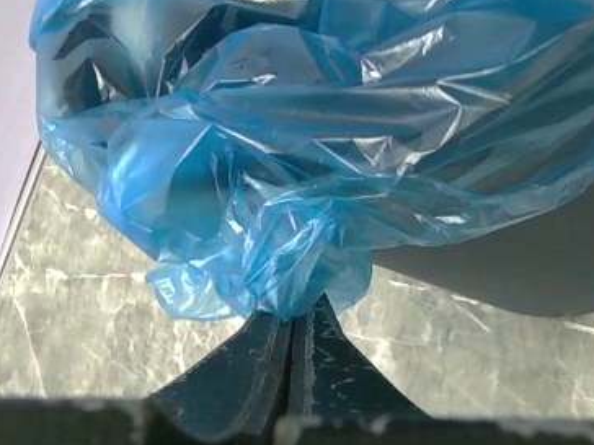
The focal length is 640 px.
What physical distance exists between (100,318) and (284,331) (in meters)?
0.435

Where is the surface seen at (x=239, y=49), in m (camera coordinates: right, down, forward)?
(-0.013, -0.039, 0.143)

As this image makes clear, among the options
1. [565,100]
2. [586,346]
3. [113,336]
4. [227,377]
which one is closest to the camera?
[227,377]

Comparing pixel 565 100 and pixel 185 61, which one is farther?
pixel 185 61

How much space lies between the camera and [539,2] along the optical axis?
110mm

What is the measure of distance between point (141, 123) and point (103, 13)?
2.48 inches

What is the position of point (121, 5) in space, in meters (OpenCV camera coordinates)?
(-0.048, -0.059, 0.176)

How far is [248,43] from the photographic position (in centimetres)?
14.2

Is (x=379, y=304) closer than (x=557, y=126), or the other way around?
(x=557, y=126)

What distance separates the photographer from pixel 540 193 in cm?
12.0

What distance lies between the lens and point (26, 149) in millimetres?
657

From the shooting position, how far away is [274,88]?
0.122 m

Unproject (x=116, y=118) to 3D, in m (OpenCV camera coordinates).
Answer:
(-0.042, -0.025, 0.152)

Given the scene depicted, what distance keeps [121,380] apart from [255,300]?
39.0 centimetres

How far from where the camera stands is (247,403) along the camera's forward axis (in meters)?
0.080

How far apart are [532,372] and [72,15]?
265mm

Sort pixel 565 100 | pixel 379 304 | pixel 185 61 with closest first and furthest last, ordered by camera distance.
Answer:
pixel 565 100 → pixel 185 61 → pixel 379 304

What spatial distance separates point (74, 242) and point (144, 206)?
46.7 centimetres

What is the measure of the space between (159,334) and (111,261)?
88 mm

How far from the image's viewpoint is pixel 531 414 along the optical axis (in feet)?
1.028

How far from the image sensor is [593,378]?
301mm

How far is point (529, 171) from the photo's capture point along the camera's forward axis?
11.8cm

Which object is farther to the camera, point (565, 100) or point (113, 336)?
point (113, 336)
